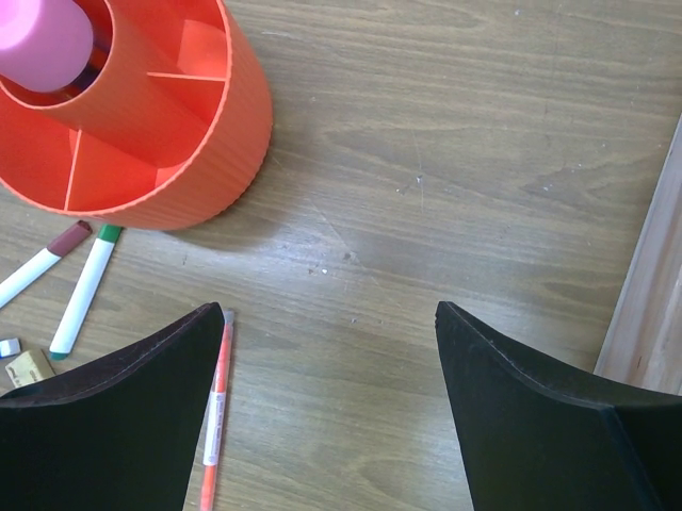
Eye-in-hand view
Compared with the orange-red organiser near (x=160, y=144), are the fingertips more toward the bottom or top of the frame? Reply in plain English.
The fingertips are closer to the bottom edge than the orange-red organiser near (x=160, y=144).
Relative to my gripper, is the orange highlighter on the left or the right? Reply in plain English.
Left for the orange highlighter.
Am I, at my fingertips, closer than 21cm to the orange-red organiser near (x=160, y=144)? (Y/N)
Y
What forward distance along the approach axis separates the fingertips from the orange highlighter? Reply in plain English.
About 3.1cm.
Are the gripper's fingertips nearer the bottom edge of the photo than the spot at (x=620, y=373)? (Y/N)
N.
